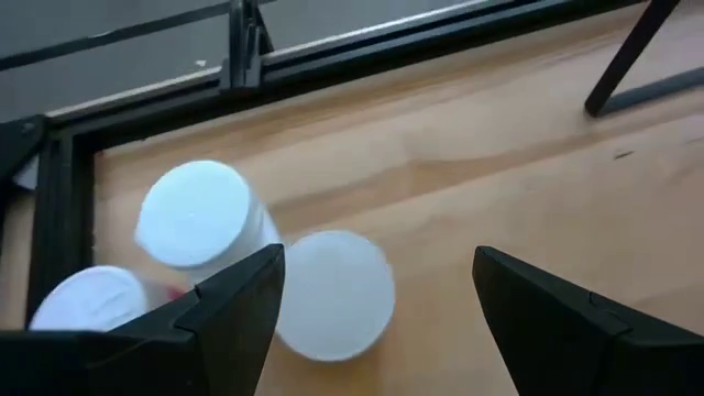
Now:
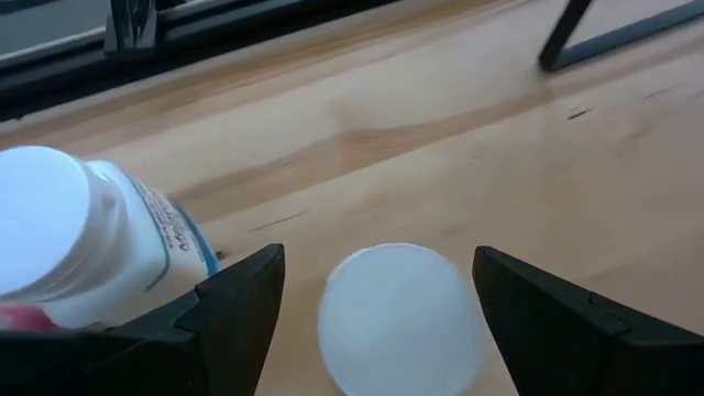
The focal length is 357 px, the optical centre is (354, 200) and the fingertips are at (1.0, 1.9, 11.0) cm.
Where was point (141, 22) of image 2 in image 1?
[247, 65]
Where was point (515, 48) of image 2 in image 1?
[564, 95]
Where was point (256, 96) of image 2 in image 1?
[337, 128]
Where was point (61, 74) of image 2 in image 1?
[182, 105]
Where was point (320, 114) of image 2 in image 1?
[391, 146]
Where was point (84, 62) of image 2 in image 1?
[202, 96]
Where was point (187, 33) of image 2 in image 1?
[284, 75]
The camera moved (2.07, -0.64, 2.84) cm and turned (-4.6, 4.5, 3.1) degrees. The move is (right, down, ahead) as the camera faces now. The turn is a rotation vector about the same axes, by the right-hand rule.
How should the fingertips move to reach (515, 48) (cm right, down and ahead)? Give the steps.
In image 1: (564, 95)
Lens distortion: small, but the point shifts too little to triangulate reliably
Estimated depth ≈ 19.6 cm
Right of the camera = (x − centre x) × depth / focal length = (515 − 354) × 19.6 / 357 = 8.8 cm
Down from the camera = (y − centre y) × depth / focal length = (48 − 200) × 19.6 / 357 = -8.3 cm
From the fingertips = (right, down, depth) − fingertips = (8.8, -8.3, 19.6) − (1.0, 1.9, 11.0) = (7.8, -10.2, 8.6) cm
Between the fingers? no
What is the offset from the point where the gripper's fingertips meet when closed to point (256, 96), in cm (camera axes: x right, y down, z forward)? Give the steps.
In image 1: (337, 128)
Lens distortion: small
With the camera's turn undone = (337, 128) rotated by (4.6, -4.5, -3.1) degrees = (303, 99)
Parallax in x = 303 − 256 = 47 px
Pixels from centre = 303 − 354 = -51 px
Depth = (focal length × move right − pixels from centre × move ahead) / parallax = (357 × 2.07 − (-51) × 2.84) / 47 = (738.99 − (-144.84)) / 47 = 883.83 / 47 = 18.8 cm
Right of the camera = (x − centre x) × depth / focal length = (256 − 354) × 18.8 / 357 = -5.2 cm
Down from the camera = (y − centre y) × depth / focal length = (96 − 200) × 18.8 / 357 = -5.5 cm
From the fingertips = (right, down, depth) − fingertips = (-5.2, -5.5, 18.8) − (1.0, 1.9, 11.0) = (-6.2, -7.4, 7.8) cm
Between the fingers? no
